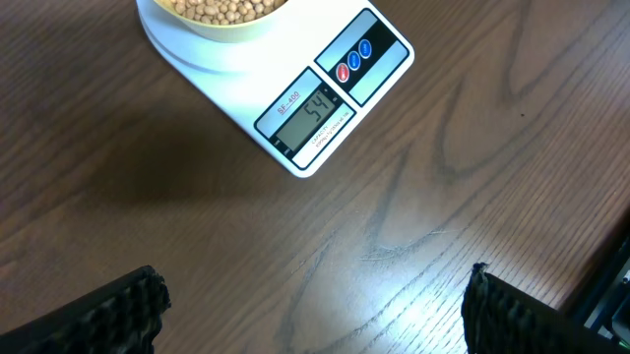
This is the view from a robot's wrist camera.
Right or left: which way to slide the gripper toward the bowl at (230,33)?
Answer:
The side of the gripper that the bowl at (230,33) is on is the left.
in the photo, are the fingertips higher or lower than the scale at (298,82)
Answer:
The fingertips are lower in the photo.
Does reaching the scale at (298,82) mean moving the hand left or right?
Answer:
In the photo, the scale at (298,82) is found to the left of the gripper.
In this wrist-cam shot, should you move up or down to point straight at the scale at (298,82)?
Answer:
In this camera frame, the fingers aim at the scale at (298,82) once they move up.
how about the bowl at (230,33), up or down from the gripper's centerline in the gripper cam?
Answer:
Seen from the hand camera, aiming at the bowl at (230,33) calls for a shift up.
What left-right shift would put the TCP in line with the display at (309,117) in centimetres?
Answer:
The arm's lateral step to align the jaws with the display at (309,117) is 0.6 centimetres left.
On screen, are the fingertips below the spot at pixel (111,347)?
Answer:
No.
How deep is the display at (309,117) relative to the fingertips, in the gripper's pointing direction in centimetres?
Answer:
Projected onto the approach axis, the distance from the fingertips to the display at (309,117) comes to 18.6 centimetres.
